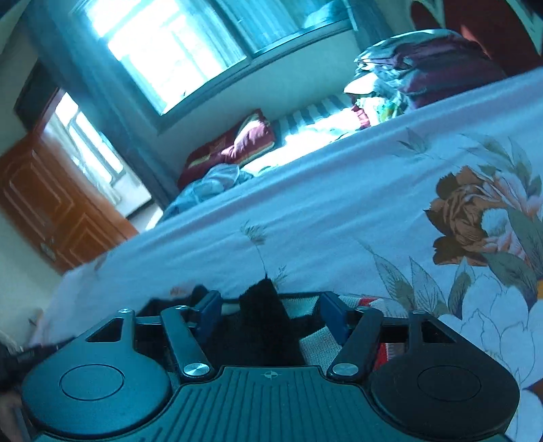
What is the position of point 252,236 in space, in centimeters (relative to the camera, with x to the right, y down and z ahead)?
(-2.2, 0.1, 31.3)

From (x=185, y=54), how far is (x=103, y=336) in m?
1.98

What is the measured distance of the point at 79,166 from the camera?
2067mm

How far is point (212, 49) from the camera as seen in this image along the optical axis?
4.580ft

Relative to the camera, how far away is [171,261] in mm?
379

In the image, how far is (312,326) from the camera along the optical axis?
183 millimetres

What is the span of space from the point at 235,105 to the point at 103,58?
3.790 feet

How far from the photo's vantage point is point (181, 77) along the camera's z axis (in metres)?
1.55

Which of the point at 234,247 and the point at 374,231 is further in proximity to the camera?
the point at 234,247

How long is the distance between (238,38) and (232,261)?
166.7cm

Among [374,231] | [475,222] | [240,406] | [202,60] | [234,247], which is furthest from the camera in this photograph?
[202,60]

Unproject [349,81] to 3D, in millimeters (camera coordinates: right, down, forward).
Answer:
(518, -1015, 1398)

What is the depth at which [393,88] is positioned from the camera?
665 millimetres

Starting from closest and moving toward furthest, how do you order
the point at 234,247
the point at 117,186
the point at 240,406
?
the point at 240,406, the point at 234,247, the point at 117,186

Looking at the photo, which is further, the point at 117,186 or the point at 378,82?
the point at 117,186

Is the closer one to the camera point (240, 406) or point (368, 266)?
point (240, 406)

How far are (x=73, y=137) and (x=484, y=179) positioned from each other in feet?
15.07

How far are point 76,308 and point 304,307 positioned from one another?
0.60 meters

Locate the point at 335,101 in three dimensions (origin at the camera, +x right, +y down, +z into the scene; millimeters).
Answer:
(387, -793, 1324)

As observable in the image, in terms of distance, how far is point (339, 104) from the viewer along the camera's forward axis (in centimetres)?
125.6

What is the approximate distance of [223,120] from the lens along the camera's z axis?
162.5 cm

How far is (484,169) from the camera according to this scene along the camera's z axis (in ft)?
0.61

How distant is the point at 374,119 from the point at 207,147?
43.91 inches
